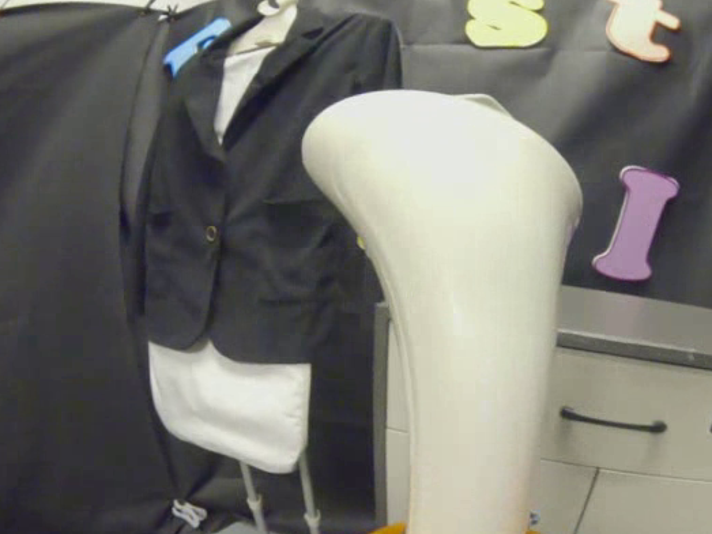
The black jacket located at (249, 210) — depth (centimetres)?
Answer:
about 60.9 centimetres
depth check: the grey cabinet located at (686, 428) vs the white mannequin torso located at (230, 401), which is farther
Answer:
the white mannequin torso
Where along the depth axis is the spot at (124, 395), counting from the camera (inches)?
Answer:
about 48.3 inches
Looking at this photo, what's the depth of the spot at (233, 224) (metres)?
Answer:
about 0.621 metres
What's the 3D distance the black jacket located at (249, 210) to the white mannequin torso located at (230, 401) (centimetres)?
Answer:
about 32.5 centimetres
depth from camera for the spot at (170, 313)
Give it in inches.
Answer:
about 26.0 inches
